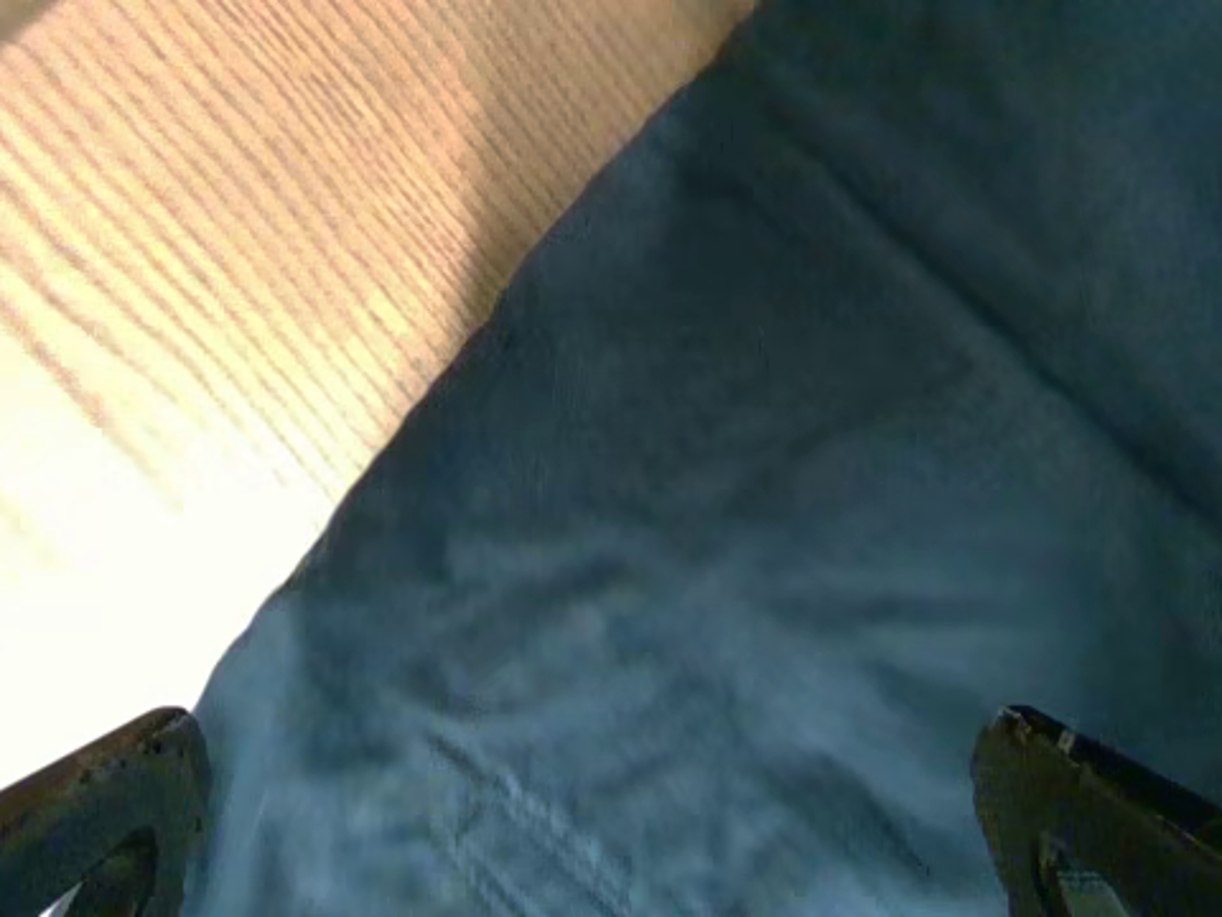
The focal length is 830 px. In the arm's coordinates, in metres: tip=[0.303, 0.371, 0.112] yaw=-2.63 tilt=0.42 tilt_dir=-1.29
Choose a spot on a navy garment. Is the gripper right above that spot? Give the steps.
Navy garment: pixel (899, 444)
Spot straight below the gripper: (559, 623)
Error right in the picture: about 0.071 m
Error up in the picture: about 0.034 m
Picture right, in the arm's axes = (cos(yaw), sin(yaw)) = (cos(-2.63), sin(-2.63)) = (-0.872, -0.490)
Picture up, in the arm's axes = (-sin(yaw), cos(yaw)) = (0.490, -0.872)
Move = error right * picture right + error up * picture up = 0.071 * (-0.872, -0.490) + 0.034 * (0.490, -0.872) = (-0.045, -0.064) m
New position = tip + move = (0.303, 0.371) + (-0.045, -0.064) = (0.258, 0.307) m
Length of the move = sqrt((-0.045)^2 + (-0.064)^2) = 0.078 m
Lined up (within 0.02 m)? 0.078 >= 0.02, so no
